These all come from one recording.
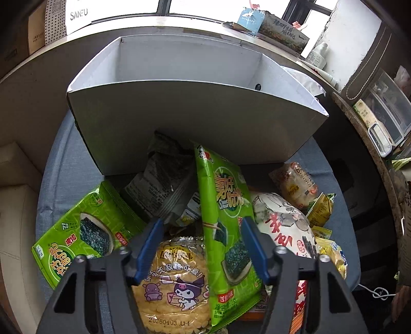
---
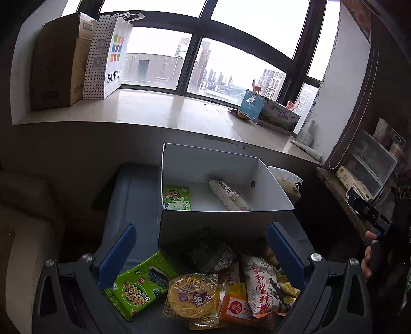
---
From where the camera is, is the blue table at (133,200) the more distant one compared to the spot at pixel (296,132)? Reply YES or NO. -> NO.
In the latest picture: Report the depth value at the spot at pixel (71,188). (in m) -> 0.469 metres from the camera.
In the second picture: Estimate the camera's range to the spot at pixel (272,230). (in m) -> 0.102 metres, roughly.
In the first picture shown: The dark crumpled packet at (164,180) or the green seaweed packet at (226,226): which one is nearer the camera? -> Going with the green seaweed packet.
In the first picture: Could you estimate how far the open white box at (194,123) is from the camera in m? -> Its depth is about 0.134 metres.
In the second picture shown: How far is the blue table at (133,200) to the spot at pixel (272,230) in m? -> My estimate is 0.343 metres.
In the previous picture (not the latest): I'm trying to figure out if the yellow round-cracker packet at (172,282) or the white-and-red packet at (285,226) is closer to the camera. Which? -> Should be the yellow round-cracker packet.
